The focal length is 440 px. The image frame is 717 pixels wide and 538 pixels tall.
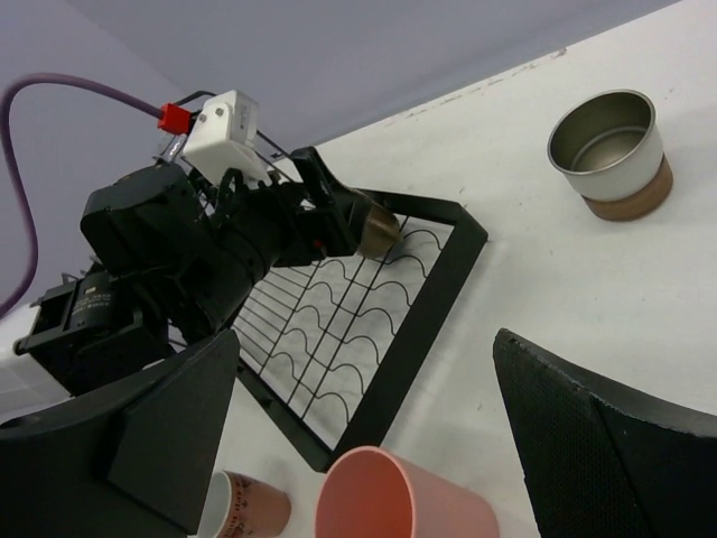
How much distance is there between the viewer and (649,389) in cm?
31.1

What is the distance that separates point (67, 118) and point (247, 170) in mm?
619

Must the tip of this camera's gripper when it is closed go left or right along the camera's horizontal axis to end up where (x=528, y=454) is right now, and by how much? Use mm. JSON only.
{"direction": "right", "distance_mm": 44}

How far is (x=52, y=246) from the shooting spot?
2.391ft

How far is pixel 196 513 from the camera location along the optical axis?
4.38 inches

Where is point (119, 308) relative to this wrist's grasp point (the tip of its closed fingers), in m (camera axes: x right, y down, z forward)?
(-0.163, 0.004, 0.141)

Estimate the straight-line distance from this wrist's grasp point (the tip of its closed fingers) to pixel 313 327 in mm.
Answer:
430

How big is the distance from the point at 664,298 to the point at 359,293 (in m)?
0.316

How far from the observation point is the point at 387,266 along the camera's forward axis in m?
0.529

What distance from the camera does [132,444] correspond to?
0.268ft

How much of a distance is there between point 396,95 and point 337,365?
18.41 inches

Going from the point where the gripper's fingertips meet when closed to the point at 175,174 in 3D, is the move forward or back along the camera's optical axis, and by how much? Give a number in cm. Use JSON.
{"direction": "forward", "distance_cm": 13.1}

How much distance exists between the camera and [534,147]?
0.483 metres

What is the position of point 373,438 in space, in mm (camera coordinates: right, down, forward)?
(6, 151, 408)

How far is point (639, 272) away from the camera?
1.150 ft

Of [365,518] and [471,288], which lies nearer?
[365,518]

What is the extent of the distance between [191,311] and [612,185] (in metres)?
0.326

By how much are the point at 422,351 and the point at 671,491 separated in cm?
36.5

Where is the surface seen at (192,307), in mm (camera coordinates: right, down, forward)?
(-122, 22, 306)

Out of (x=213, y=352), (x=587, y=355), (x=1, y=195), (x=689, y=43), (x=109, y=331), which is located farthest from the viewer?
(x=1, y=195)

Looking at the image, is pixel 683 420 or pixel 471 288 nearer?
pixel 683 420

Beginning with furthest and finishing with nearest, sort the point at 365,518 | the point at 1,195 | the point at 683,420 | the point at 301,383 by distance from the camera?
the point at 1,195 → the point at 301,383 → the point at 365,518 → the point at 683,420

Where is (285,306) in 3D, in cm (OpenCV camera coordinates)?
(-11.9, 4.4, 64.1)

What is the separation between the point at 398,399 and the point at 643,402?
1.149ft

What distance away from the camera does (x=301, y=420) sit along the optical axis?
1.664ft

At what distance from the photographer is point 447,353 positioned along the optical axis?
1.449ft

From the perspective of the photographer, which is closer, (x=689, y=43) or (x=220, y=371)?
(x=220, y=371)
